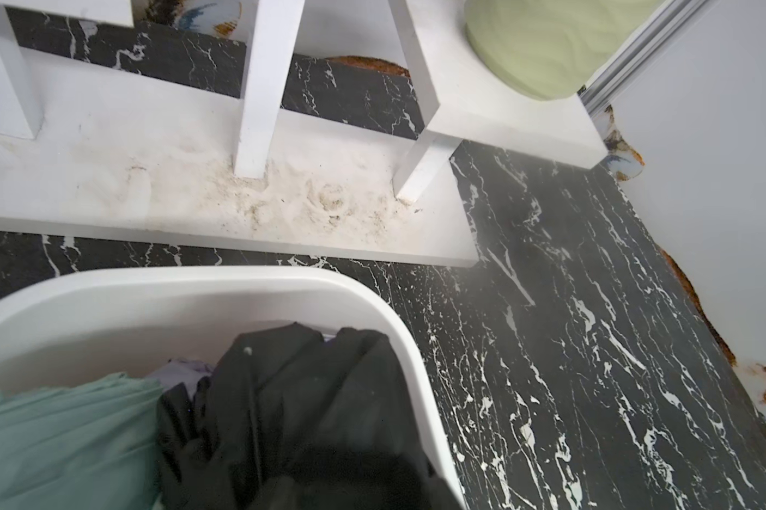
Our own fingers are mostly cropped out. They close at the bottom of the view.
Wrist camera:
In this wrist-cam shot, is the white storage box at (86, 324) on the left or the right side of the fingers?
left
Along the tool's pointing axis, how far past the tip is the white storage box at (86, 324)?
about 4.8 centimeters
